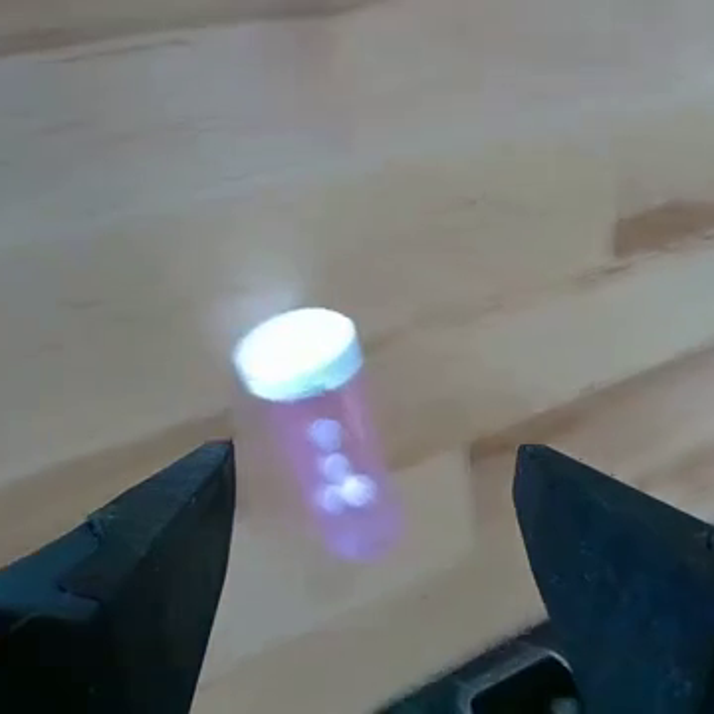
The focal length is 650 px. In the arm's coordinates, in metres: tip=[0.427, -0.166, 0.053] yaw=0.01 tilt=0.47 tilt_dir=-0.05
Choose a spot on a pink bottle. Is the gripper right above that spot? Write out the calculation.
Pink bottle: pixel (296, 356)
Spot straight below the gripper: (262, 363)
Error right in the image ≈ 0.008 m
Error up in the image ≈ 0.001 m
Image right, in the arm's axes = (cos(yaw), sin(yaw)) = (cos(0.01), sin(0.01)) = (1.000, 0.010)
Image up, in the arm's axes = (-sin(yaw), cos(yaw)) = (-0.010, 1.000)
Move = error right · image right + error up · image up = 0.008 · (1.000, 0.010) + 0.001 · (-0.010, 1.000) = (0.008, 0.001) m
New position = tip + move = (0.427, -0.166) + (0.008, 0.001) = (0.435, -0.165) m
Length of the move = √(0.008² + 0.001²) = 0.008 m
Lined up (within 0.02 m)? 0.008 < 0.02, so yes
